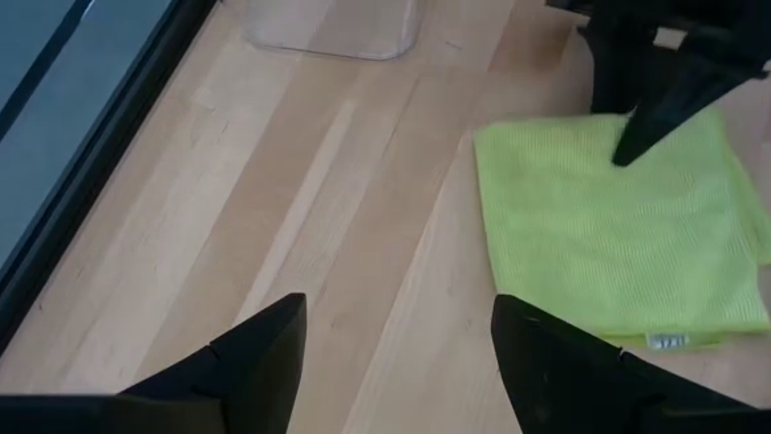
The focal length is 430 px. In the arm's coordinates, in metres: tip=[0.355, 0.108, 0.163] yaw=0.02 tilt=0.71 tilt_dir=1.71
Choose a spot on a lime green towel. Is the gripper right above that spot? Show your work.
Lime green towel: pixel (629, 247)
Where the gripper would land: (409, 367)
Error right in the picture: about 0.142 m
Error up in the picture: about 0.070 m
Picture right, in the arm's axes = (cos(yaw), sin(yaw)) = (cos(0.02), sin(0.02)) = (1.000, 0.020)
Picture up, in the arm's axes = (-sin(yaw), cos(yaw)) = (-0.020, 1.000)
Move = error right * picture right + error up * picture up = 0.142 * (1.000, 0.020) + 0.070 * (-0.020, 1.000) = (0.141, 0.073) m
New position = tip + move = (0.355, 0.108) + (0.141, 0.073) = (0.496, 0.181) m
Distance to move = sqrt(0.141^2 + 0.073^2) = 0.159 m
Lined up (within 0.02 m)? 0.159 >= 0.02, so no
